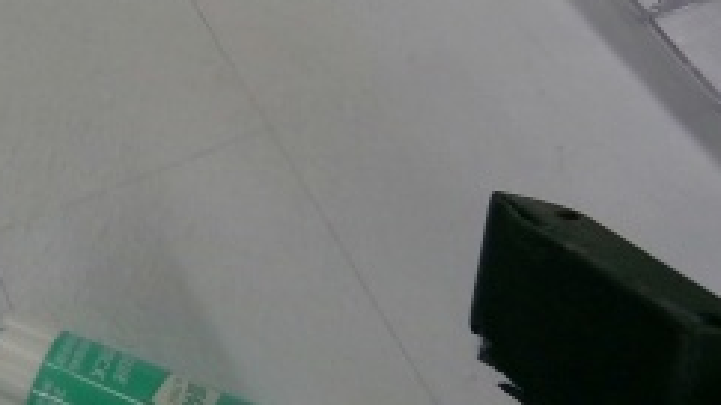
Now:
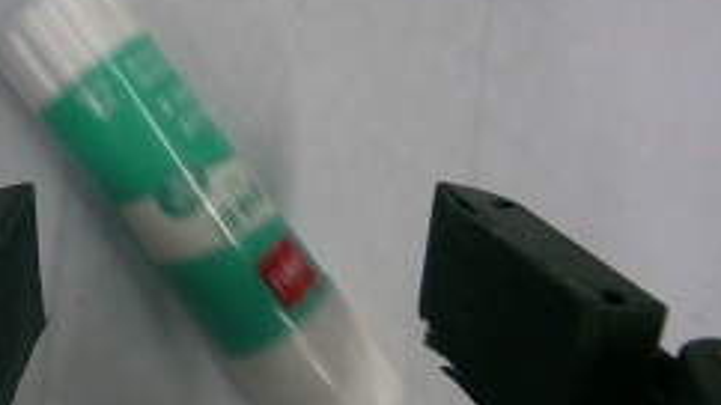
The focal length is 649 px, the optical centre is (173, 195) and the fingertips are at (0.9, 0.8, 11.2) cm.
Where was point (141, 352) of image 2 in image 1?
out of view
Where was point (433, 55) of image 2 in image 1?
[273, 214]
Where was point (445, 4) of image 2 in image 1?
[259, 178]
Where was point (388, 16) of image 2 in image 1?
[227, 210]
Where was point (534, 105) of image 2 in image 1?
[365, 201]
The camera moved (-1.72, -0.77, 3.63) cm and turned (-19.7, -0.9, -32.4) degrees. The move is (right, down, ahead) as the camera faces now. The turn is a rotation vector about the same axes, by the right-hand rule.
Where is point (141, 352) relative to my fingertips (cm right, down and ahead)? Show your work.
Same point in image 1: out of view, so can't triangulate
Depth: about 13.5 cm
Right of the camera = (x - centre x) * depth / focal length = (141 - 173) * 13.5 / 649 = -0.7 cm
Down from the camera = (y - centre y) * depth / focal length = (352 - 195) * 13.5 / 649 = 3.3 cm
Offset = (right, down, depth) - fingertips = (-0.7, 3.3, 13.5) - (0.9, 0.8, 11.2) = (-1.6, 2.5, 2.3) cm
If I closed now, would that point be between the fingertips? no
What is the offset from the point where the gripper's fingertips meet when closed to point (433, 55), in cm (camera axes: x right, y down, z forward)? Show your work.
Same point in image 1: (273, 214)
Lens distortion: small
Corrected for the turn = (273, 214) rotated by (19.7, 0.9, 32.4) degrees = (323, 53)
Shift in x = 323 - 433 = -110 px
Pixels from centre = 323 - 173 = 150 px
Depth = (focal length * move right - pixels from centre * move ahead) / shift = (649 * (-1.72) - 150 * 3.63) / (-110) = (-1116.28 - 544.5) / (-110) = -1660.78 / (-110) = 15.1 cm
Right of the camera = (x - centre x) * depth / focal length = (433 - 173) * 15.1 / 649 = 6.0 cm
Down from the camera = (y - centre y) * depth / focal length = (55 - 195) * 15.1 / 649 = -3.3 cm
Offset = (right, down, depth) - fingertips = (6.0, -3.3, 15.1) - (0.9, 0.8, 11.2) = (5.1, -4.1, 3.9) cm
If I closed now, would that point be between the fingertips? no
